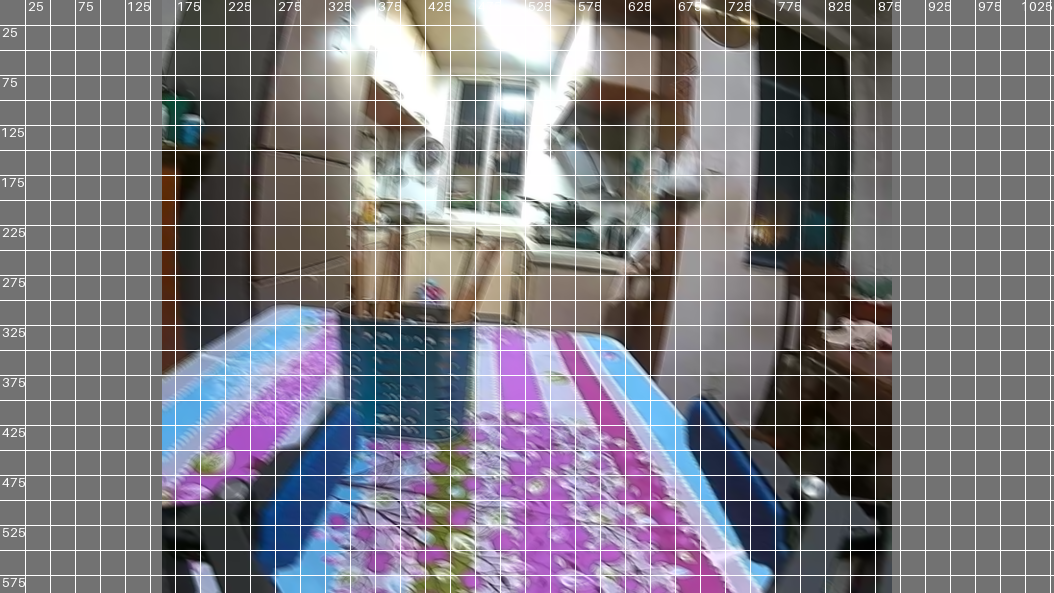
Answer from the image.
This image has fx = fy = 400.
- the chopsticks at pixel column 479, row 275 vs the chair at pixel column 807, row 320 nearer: chopsticks
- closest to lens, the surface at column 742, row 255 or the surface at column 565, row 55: surface at column 742, row 255
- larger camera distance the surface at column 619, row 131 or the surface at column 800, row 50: surface at column 619, row 131
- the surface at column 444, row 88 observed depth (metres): 3.4
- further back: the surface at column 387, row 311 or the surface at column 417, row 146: surface at column 417, row 146
